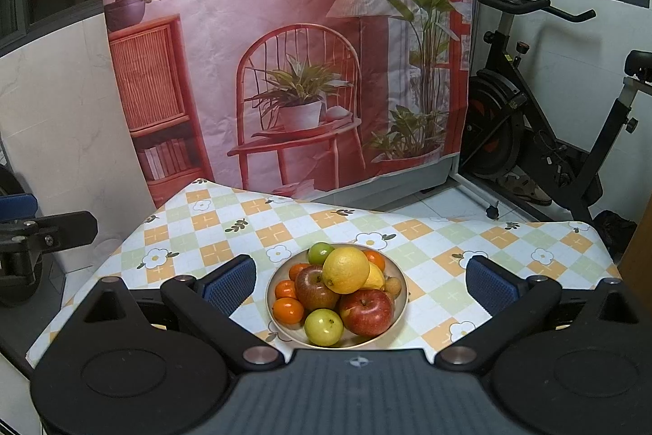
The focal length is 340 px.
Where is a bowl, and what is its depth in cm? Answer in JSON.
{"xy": [350, 340], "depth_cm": 39.2}
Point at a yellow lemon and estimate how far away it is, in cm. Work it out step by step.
Position in the image: (347, 269)
Edges: (335, 292), (356, 248)
Apparent span = √((356 - 335)² + (292 - 248)²) = 49 px
Real span ≈ 6.0 cm
Depth = focal length × real span / apparent span = 340 × 6.0 / 49 = 41.6 cm
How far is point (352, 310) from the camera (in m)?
0.376
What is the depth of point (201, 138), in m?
0.912
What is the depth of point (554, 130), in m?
1.373
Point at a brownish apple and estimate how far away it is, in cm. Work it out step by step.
Position in the image: (365, 310)
Edges: (338, 312), (393, 312)
Apparent span = 393 - 338 = 55 px
Real span ≈ 6.6 cm
Depth = focal length × real span / apparent span = 340 × 6.6 / 55 = 40.8 cm
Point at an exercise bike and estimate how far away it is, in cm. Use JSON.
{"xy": [508, 130], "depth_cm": 130.8}
